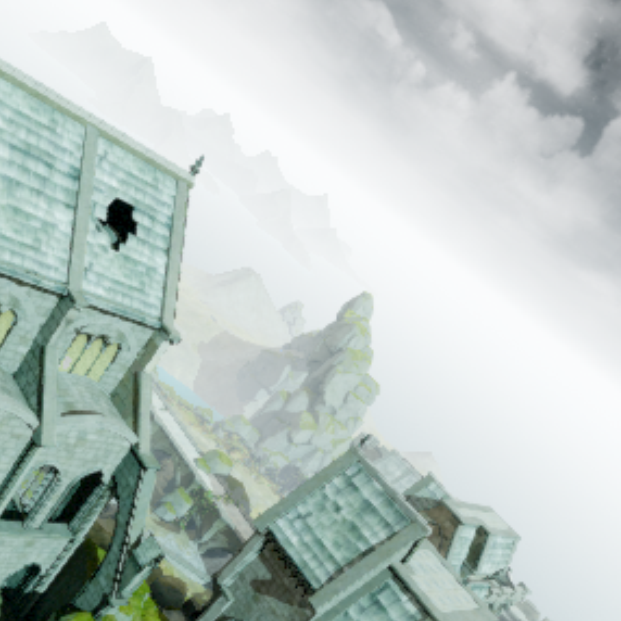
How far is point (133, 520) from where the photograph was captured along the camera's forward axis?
31.4 meters

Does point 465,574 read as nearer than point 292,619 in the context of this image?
No

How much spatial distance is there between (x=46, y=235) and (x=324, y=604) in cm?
2021

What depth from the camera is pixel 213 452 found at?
73042 millimetres

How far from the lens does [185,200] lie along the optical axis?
118 ft

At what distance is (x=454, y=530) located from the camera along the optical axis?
50884 millimetres

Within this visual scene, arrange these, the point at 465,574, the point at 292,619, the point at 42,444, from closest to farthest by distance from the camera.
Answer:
the point at 42,444 < the point at 292,619 < the point at 465,574

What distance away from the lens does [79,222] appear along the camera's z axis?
29909 millimetres

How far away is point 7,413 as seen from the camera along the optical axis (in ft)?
87.1

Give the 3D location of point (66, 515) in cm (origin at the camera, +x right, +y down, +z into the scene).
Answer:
(-1295, 1083, 3427)

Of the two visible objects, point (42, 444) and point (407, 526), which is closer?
point (42, 444)

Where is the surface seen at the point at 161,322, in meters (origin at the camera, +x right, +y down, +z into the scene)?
(-7.27, 0.63, 33.65)

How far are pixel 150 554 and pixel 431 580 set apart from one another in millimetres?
13588

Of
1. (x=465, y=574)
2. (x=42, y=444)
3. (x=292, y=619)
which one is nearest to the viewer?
(x=42, y=444)

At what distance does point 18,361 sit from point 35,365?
4.00 feet

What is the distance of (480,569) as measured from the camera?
174 feet

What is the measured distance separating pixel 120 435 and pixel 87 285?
714 cm

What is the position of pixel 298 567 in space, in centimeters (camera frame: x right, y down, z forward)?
(-48, 1203, 3143)

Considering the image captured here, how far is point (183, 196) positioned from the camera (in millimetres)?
35844

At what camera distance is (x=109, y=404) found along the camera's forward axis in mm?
32820

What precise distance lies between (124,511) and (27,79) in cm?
1920

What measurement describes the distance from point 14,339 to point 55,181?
689 cm
